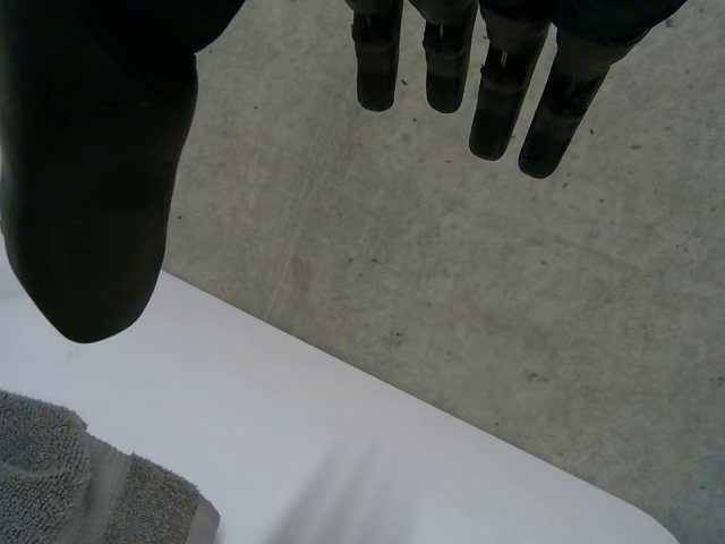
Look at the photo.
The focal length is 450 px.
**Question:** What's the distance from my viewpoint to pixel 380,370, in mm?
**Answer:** Around 698mm.

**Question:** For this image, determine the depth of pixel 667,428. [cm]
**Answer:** 59.8cm, roughly.

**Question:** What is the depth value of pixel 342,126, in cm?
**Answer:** 67.6cm from the camera.

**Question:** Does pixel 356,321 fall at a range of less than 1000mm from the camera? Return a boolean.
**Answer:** True

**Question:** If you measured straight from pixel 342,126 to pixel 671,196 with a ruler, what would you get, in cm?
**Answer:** I get 45.6cm.

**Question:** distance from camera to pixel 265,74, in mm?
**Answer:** 701mm or so.

